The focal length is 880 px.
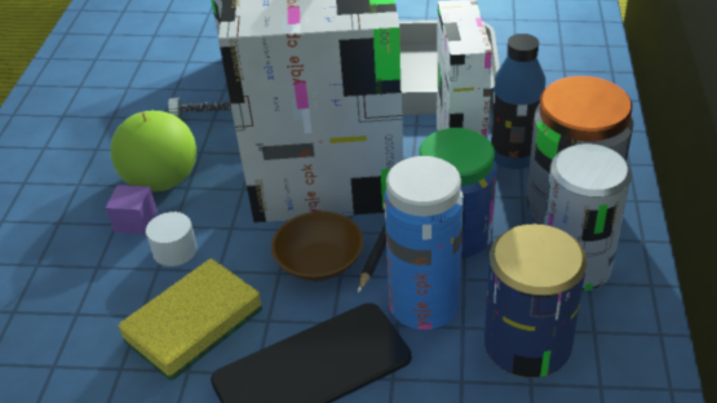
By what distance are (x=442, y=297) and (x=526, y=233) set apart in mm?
94

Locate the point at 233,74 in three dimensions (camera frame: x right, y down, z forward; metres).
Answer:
(-0.104, -0.106, 0.747)

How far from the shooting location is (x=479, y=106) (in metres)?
0.793

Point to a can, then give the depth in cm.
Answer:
(589, 204), 69.8 cm

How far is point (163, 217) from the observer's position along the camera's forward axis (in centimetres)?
83.1

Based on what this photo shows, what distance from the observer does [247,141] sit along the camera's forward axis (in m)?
0.795

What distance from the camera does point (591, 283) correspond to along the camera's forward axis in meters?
0.762

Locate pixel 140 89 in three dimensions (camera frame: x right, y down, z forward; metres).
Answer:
(-0.251, -0.129, 1.040)

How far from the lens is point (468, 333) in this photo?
0.746 meters

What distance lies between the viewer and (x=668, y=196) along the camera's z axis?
1730mm

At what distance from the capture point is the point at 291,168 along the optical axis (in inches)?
32.23

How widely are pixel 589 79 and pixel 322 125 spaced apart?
0.809 ft

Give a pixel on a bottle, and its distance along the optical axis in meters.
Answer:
[517,102], 0.844 meters

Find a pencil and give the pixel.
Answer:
(374, 258)

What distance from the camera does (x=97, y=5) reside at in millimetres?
1187

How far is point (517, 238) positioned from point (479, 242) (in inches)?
4.98

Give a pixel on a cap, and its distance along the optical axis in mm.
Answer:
(171, 239), 809 mm

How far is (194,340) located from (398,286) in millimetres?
172
